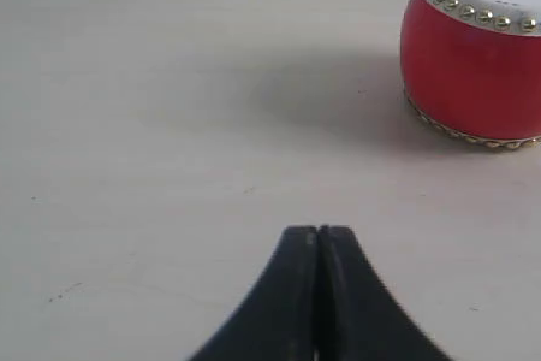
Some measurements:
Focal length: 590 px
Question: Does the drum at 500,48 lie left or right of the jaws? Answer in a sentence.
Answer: Relative to the gripper, the drum at 500,48 is on the right.

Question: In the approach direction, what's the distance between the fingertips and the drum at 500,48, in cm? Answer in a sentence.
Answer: The remaining forward travel before the fingers are even with the drum at 500,48 is 24.5 cm.

